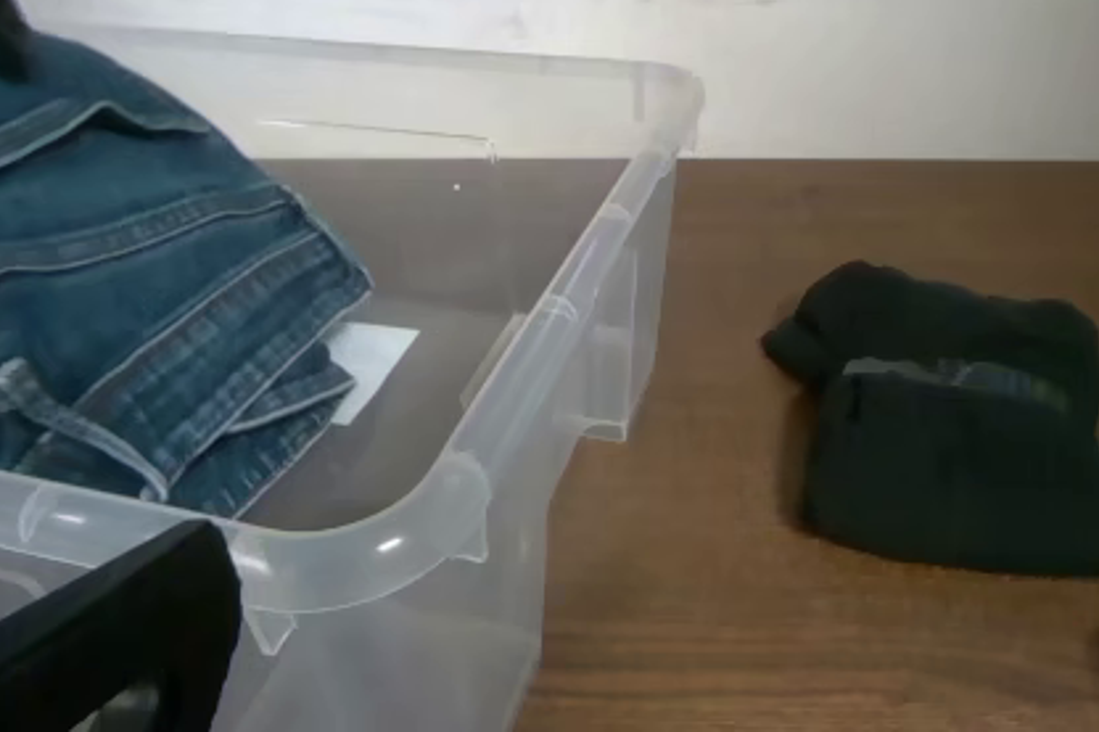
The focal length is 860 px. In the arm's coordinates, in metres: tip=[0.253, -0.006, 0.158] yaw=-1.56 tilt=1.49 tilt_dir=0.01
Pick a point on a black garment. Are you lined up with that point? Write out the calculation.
Black garment: pixel (957, 479)
Where the gripper would land, going straight down: below the image
Gap right in the image ≈ 0.112 m
Gap up in the image ≈ 0.164 m
Image right, in the arm's axes = (cos(yaw), sin(yaw)) = (cos(-1.56), sin(-1.56)) = (0.011, -1.000)
Image up, in the arm's axes = (-sin(yaw), cos(yaw)) = (1.000, 0.011)
Move = gap right × image right + gap up × image up = 0.112 × (0.011, -1.000) + 0.164 × (1.000, 0.011) = (0.165, -0.110) m
New position = tip + move = (0.253, -0.006) + (0.165, -0.110) = (0.418, -0.116) m
Distance to move = √(0.165² + (-0.110)²) = 0.198 m
Lined up (within 0.02 m)? 0.198 ≥ 0.02, so no
